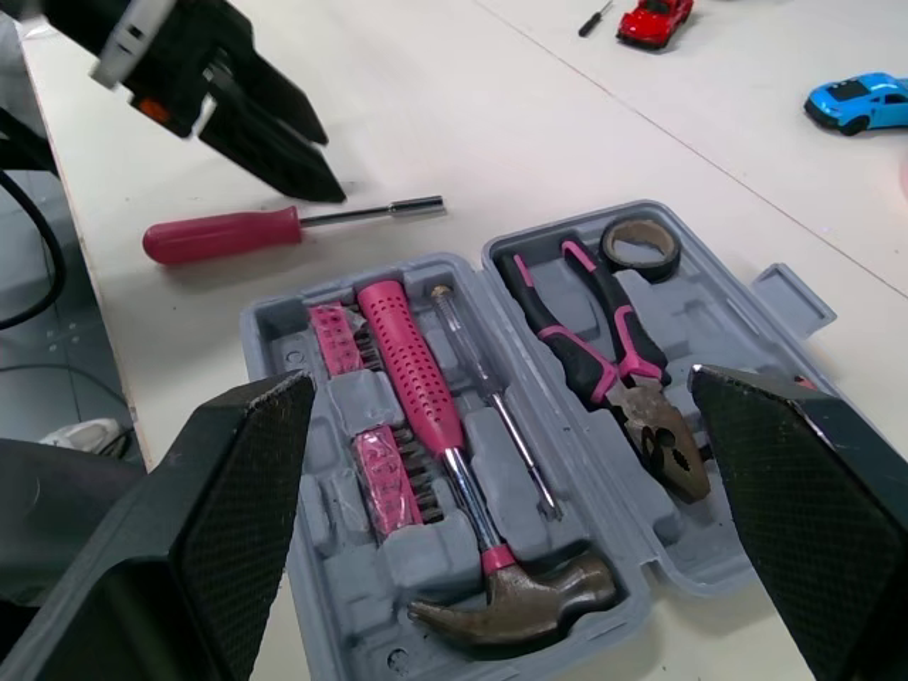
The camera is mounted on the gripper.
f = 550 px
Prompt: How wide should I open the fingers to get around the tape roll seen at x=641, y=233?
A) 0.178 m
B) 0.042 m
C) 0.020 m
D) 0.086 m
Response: B) 0.042 m

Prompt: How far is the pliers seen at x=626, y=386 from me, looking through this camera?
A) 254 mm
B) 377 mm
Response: A) 254 mm

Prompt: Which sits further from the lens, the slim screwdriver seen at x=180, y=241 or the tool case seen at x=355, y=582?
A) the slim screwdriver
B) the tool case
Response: A) the slim screwdriver

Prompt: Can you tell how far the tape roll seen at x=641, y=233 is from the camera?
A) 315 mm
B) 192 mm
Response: A) 315 mm

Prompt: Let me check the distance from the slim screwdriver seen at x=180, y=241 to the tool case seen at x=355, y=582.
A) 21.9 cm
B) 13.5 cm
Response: A) 21.9 cm

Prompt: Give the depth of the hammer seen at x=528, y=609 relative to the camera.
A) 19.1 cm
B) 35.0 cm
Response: A) 19.1 cm

